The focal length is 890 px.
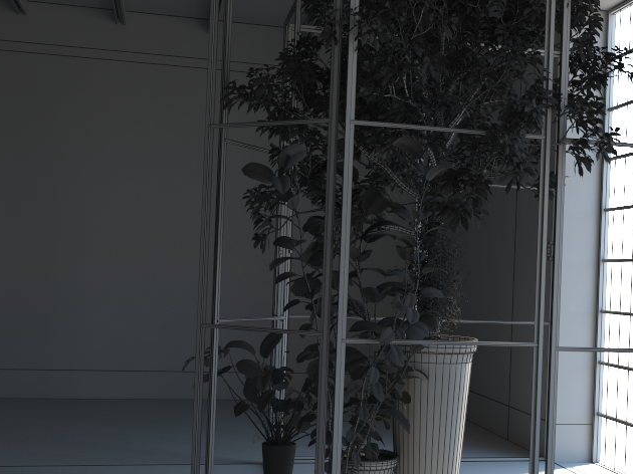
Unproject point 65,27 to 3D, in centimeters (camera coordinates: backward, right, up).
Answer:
(-1008, -275, 230)

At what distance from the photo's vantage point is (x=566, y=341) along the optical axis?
721 cm

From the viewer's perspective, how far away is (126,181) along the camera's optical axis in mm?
10122

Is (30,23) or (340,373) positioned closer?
(340,373)

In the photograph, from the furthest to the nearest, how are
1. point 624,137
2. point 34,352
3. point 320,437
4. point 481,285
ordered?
point 34,352 → point 481,285 → point 624,137 → point 320,437

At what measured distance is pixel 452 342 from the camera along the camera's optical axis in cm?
462

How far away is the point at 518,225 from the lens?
8.14 m

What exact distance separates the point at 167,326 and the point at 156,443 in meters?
2.74

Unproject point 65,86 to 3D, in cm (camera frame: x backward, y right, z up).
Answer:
(-1005, -274, 165)

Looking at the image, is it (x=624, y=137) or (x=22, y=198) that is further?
(x=22, y=198)

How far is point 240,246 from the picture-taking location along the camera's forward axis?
10.3m

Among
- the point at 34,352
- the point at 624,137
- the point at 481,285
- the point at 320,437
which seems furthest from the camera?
the point at 34,352

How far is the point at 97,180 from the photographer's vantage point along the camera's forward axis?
10.1m

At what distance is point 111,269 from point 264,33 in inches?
127

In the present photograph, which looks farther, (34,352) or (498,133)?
(34,352)

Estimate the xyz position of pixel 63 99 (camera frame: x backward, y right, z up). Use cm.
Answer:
(-1004, -276, 150)

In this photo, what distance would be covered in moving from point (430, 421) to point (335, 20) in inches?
95.3

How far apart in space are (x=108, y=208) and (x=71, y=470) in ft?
13.7

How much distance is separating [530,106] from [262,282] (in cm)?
613

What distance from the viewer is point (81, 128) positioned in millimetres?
10067

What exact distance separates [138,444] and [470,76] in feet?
13.8

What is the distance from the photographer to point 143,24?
33.5ft

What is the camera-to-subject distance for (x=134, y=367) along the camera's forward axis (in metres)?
10.1
